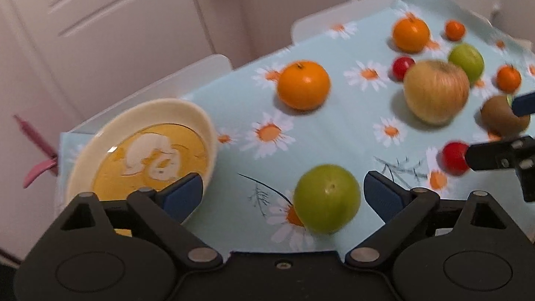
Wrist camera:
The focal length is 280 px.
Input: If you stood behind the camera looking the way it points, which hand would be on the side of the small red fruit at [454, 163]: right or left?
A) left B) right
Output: B)
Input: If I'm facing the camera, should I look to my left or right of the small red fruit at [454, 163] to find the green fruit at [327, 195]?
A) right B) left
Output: A)
